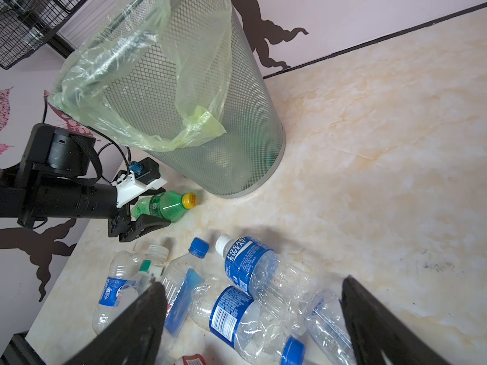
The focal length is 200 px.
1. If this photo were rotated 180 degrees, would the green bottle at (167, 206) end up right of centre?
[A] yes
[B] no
A
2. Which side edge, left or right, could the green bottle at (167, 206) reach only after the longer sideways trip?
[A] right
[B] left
A
